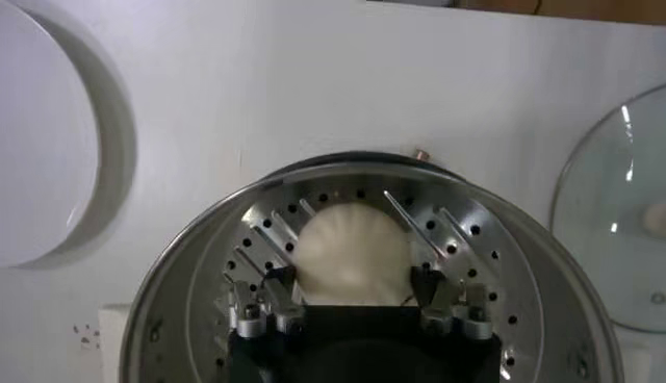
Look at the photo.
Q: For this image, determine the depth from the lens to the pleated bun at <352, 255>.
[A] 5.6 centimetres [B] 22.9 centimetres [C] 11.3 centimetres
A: B
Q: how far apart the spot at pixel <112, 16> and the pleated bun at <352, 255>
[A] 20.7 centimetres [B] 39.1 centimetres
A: B
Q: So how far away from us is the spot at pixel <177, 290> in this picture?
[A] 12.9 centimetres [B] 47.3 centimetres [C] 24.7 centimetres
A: C
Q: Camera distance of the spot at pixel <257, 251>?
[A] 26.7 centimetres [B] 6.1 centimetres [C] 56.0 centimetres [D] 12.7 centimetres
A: A
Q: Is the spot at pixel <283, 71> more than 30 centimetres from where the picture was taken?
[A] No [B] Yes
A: B
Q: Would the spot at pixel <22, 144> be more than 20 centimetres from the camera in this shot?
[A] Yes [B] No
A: A
